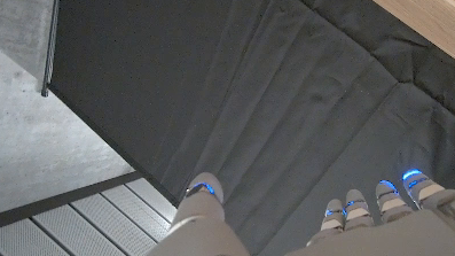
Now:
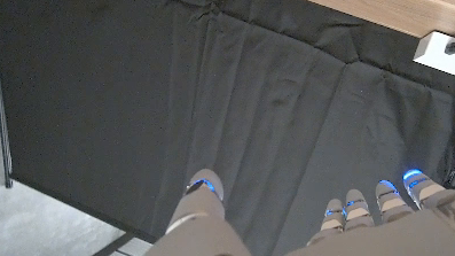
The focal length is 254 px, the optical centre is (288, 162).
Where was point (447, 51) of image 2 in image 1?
out of view
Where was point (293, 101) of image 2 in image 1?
[334, 102]
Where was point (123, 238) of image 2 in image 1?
[132, 174]
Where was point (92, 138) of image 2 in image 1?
[130, 74]
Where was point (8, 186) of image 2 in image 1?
[44, 94]
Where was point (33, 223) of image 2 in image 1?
[58, 135]
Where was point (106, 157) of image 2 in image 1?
[138, 97]
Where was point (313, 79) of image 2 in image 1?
[360, 87]
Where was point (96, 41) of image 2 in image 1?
out of view
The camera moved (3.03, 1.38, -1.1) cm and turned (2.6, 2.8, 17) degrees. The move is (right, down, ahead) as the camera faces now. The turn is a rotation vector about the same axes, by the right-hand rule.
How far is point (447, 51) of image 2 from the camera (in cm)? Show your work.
Same point in image 1: out of view, so can't triangulate
Depth by eye ≈ 50.9 cm
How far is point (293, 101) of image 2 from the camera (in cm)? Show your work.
Same point in image 1: (334, 102)
Lens distortion: small, but non-square pixels can throw off triangulation
Depth by eye ≈ 72.9 cm
